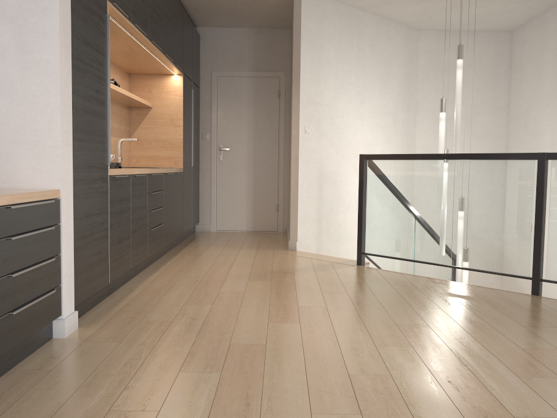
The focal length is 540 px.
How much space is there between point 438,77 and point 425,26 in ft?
2.24

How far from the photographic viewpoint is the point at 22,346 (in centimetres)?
241

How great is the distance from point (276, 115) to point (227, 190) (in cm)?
119

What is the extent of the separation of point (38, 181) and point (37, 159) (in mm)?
106

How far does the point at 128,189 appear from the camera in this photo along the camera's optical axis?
3878 mm

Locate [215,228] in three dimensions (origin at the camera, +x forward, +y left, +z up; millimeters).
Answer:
(7301, 852, -267)

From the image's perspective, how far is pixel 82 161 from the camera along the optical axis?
9.73 feet

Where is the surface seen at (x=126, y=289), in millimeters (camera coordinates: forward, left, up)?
(3827, 1076, -567)

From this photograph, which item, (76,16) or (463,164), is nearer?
(76,16)

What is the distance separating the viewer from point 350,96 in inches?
243

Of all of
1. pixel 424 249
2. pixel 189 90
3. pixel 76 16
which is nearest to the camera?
pixel 76 16

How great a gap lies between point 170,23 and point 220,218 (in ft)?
9.28

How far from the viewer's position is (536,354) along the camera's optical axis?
8.49 ft

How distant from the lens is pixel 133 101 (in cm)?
544

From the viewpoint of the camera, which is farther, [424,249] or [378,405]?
[424,249]

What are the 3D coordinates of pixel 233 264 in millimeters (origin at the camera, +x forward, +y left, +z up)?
(4841, 401, -499)

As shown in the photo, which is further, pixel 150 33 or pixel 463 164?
pixel 150 33

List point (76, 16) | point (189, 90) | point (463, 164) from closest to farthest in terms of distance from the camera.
point (76, 16)
point (463, 164)
point (189, 90)

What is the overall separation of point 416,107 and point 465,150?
0.87 m

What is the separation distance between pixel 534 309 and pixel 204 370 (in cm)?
223

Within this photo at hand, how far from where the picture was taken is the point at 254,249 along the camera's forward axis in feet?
19.0

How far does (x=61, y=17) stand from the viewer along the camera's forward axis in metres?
2.65

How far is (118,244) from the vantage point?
12.0 feet
